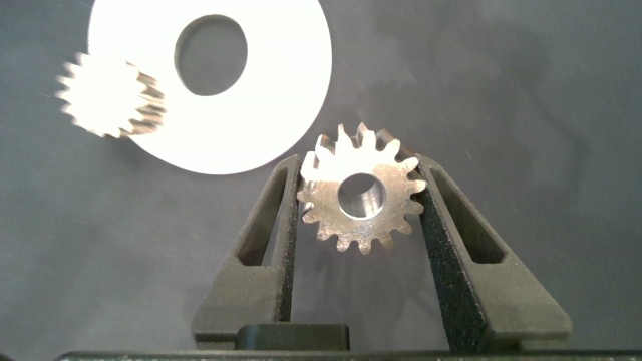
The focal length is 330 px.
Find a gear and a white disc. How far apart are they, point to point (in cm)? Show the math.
Gear: pixel (357, 215), depth ≈ 10.9 cm
White disc: pixel (231, 129), depth ≈ 19.1 cm
Difference in the image plane ≈ 7.8 cm
Depth difference = 19.1 − 10.9 = 8.2 cm
Distance = √(difference in the image plane² + depth difference²) = √(7.8² + 8.2²) = 11.3 cm
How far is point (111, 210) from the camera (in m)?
0.207
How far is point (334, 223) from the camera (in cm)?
10.8
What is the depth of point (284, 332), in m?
0.058
